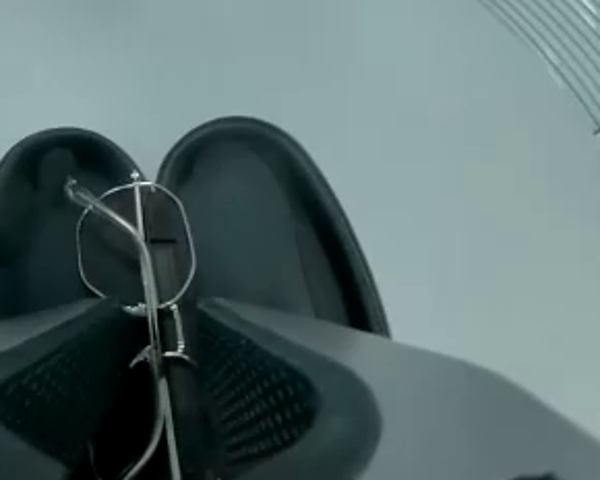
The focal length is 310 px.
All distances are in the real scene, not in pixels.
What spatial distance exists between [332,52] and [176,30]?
14.2cm

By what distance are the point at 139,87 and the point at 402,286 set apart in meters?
0.200

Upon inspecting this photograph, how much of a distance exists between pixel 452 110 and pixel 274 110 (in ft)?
0.658

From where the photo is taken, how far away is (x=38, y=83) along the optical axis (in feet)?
0.413

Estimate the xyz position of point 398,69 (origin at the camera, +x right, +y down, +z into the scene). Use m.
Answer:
(0.107, -0.157, 0.293)

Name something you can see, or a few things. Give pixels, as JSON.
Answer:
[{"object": "thin wire-framed glasses", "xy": [129, 245]}]

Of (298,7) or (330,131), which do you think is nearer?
(330,131)

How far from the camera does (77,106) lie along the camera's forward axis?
0.136 meters

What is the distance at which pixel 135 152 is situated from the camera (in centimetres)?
14.7

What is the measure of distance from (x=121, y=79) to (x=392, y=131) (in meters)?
0.206

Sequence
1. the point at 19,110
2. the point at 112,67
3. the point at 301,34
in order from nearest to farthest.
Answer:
the point at 19,110, the point at 112,67, the point at 301,34

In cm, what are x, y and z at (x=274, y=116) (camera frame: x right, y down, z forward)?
(-1.4, -8.0, 20.0)

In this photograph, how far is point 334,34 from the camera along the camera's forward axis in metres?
0.274

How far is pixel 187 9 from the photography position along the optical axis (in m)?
0.204

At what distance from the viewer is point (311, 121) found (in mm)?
213

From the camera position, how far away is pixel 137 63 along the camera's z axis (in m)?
0.165

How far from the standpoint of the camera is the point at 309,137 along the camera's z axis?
8.12 inches

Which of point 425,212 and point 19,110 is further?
point 425,212
